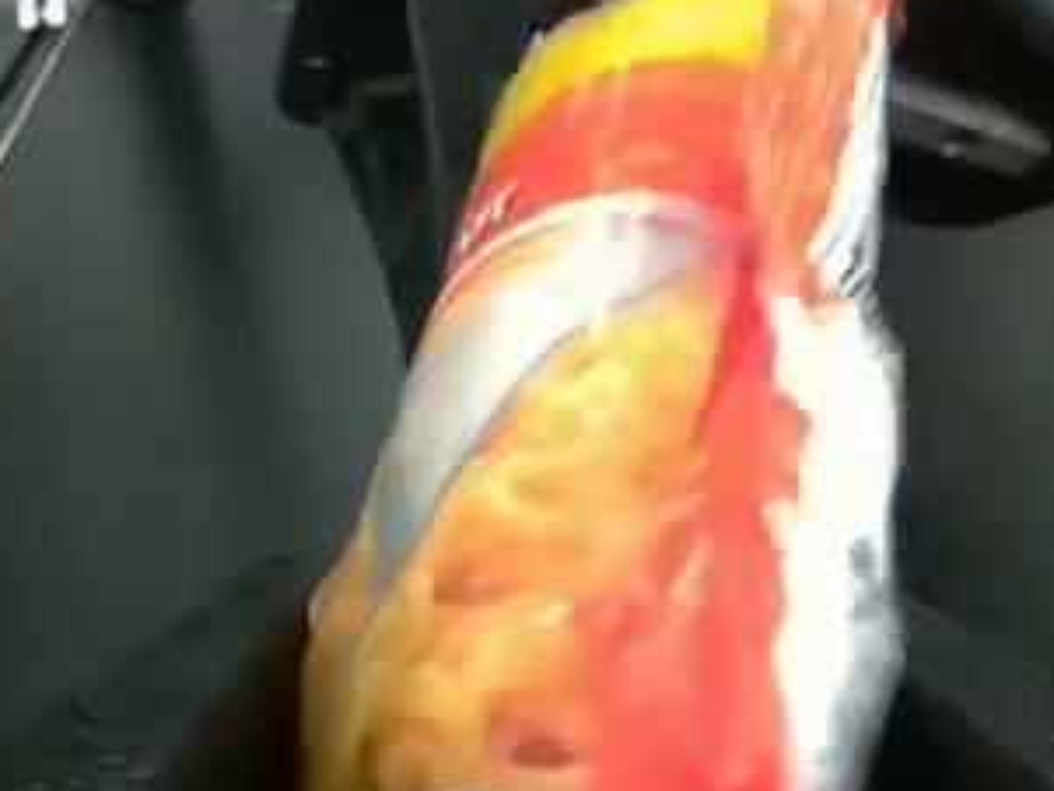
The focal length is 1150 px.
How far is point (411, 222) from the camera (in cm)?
16.5
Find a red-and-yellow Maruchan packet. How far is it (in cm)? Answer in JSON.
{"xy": [607, 645], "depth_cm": 7.3}
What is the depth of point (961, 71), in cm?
18.5
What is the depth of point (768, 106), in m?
0.090
